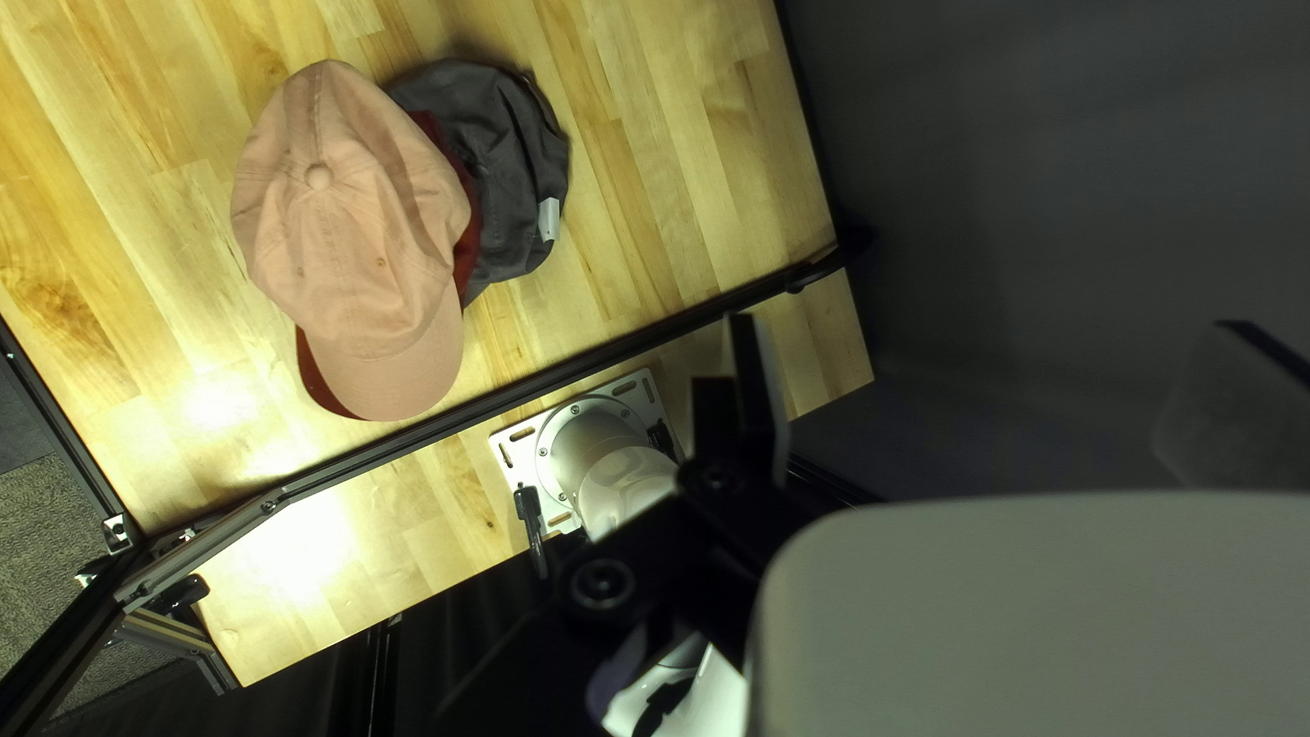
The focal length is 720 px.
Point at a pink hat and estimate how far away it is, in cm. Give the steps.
Position in the image: (348, 193)
Edges: (274, 302), (455, 174)
Apparent size = √((455 − 274)² + (302 − 174)²) = 222 px
Physical size ≈ 16.4 cm
Distance from the camera = focal length × physical size ÷ apparent size = 720 × 16.4 ÷ 222 = 53.2 cm
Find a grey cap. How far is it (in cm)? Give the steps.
Position in the image: (484, 101)
Edges: (455, 58), (533, 269)
Apparent size = √((533 − 455)² + (269 − 58)²) = 225 px
Physical size ≈ 18.7 cm
Distance from the camera = focal length × physical size ÷ apparent size = 720 × 18.7 ÷ 225 = 59.8 cm
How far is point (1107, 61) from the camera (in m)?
0.471
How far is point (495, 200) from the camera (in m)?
0.629
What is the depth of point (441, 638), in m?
1.004
